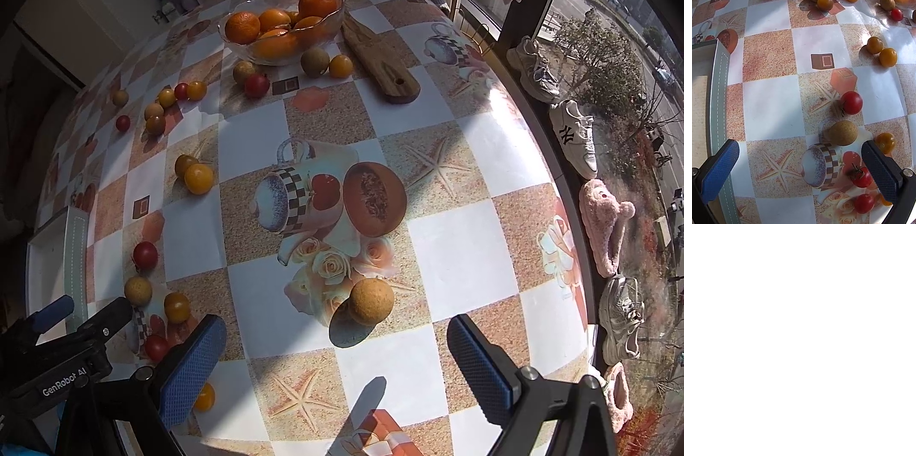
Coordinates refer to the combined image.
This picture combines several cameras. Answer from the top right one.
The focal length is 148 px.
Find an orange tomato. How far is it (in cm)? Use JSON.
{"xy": [885, 142], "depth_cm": 12.2}
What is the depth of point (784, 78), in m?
0.160
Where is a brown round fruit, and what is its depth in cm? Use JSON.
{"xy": [841, 132], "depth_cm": 12.4}
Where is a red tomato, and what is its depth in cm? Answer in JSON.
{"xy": [851, 103], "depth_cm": 13.2}
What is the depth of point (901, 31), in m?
0.171
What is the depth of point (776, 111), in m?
0.152
